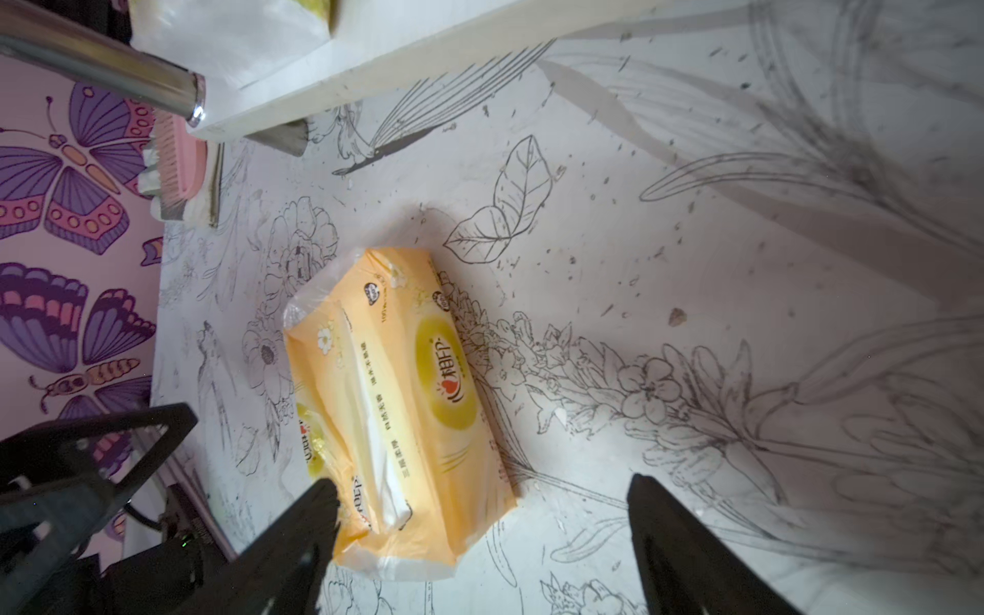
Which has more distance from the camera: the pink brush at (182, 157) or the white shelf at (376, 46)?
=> pink brush
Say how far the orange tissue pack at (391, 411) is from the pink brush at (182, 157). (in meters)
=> 0.437
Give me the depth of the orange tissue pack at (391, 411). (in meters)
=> 0.141
